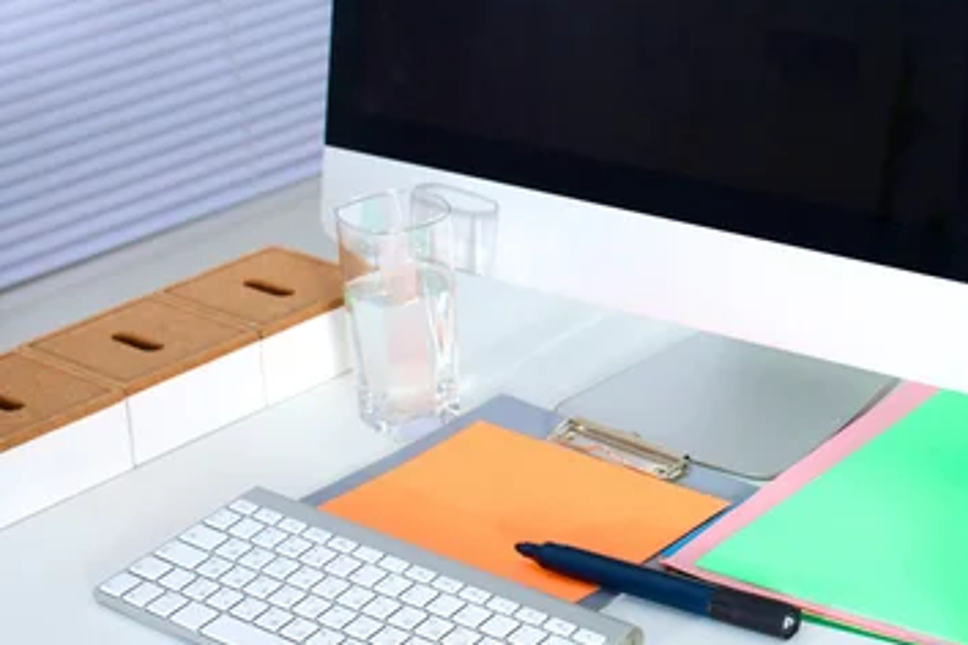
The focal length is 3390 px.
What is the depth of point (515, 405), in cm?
190.0
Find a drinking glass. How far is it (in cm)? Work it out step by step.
Location: (400, 310)
Endpoints: (392, 192), (411, 435)
Size in pixels = √((411 − 392)² + (435 − 192)²) = 244 px
True size ≈ 13.5 cm
Distance from the camera = focal length × true size ÷ size in pixels = 3390 × 13.5 ÷ 244 = 187.6 cm
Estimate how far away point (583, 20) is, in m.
1.807
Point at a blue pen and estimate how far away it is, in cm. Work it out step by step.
Location: (668, 588)
Endpoints: (515, 547), (799, 624)
Size in pixels = √((799 − 515)² + (624 − 547)²) = 294 px
True size ≈ 14.5 cm
Distance from the camera = focal length × true size ÷ size in pixels = 3390 × 14.5 ÷ 294 = 167.2 cm
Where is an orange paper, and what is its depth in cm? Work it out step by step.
Location: (523, 506)
Endpoints: (329, 501), (717, 512)
Size in pixels = √((717 − 329)² + (512 − 501)²) = 388 px
True size ≈ 20.5 cm
Distance from the camera = focal length × true size ÷ size in pixels = 3390 × 20.5 ÷ 388 = 179.1 cm
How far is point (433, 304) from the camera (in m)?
1.878
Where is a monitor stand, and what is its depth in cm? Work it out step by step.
Location: (731, 403)
Endpoints: (561, 403), (876, 400)
Size in pixels = √((876 − 561)² + (403 − 400)²) = 315 px
True size ≈ 17.5 cm
Distance from the camera = focal length × true size ÷ size in pixels = 3390 × 17.5 ÷ 315 = 188.3 cm
